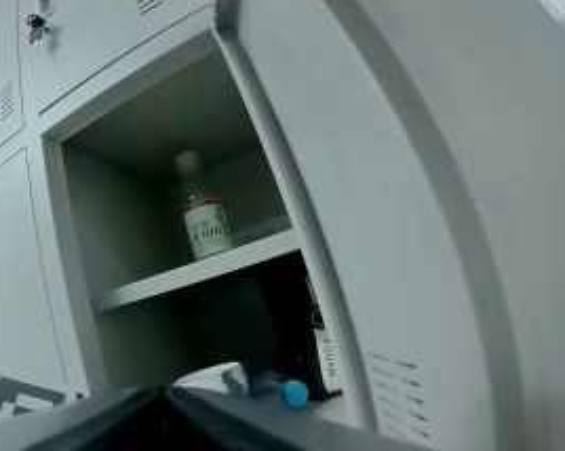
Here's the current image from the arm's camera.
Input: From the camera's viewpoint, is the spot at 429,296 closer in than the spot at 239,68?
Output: Yep.
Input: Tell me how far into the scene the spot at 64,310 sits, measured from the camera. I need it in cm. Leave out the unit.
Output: 27.3
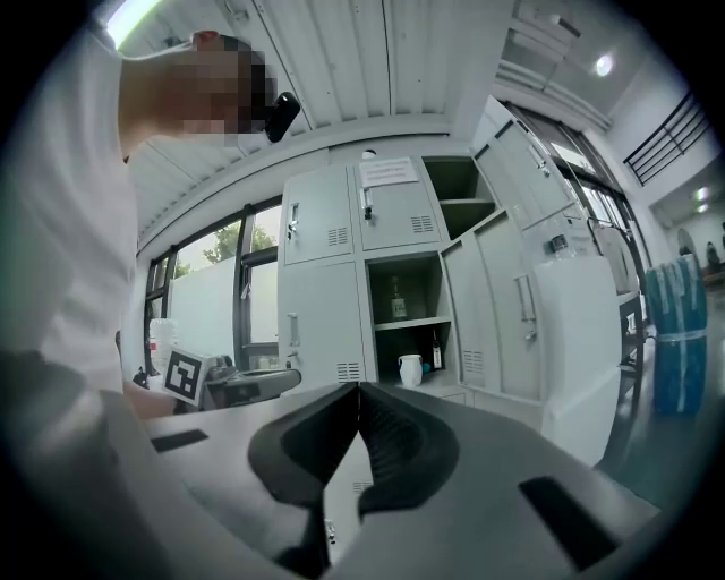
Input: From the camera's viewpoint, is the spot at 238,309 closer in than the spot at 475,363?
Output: Nope.
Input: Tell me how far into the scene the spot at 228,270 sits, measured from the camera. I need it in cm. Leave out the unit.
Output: 152.0
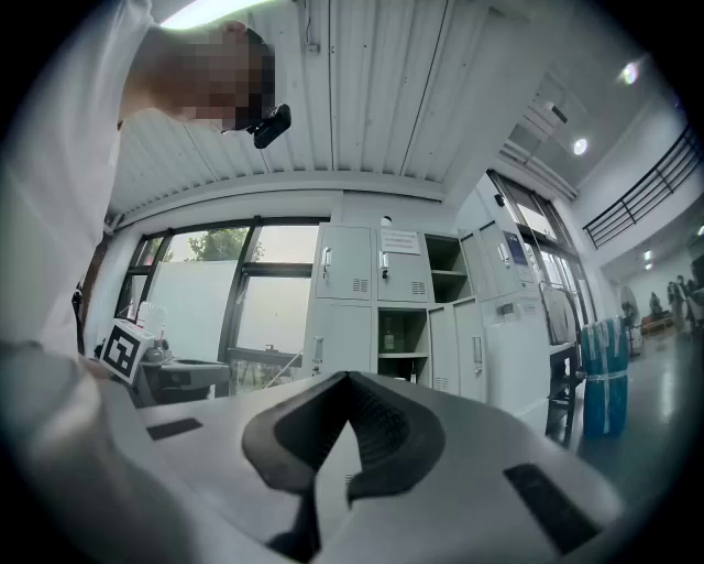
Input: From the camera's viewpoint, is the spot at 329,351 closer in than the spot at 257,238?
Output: Yep.
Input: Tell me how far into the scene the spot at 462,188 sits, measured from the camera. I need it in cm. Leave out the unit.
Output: 139.0
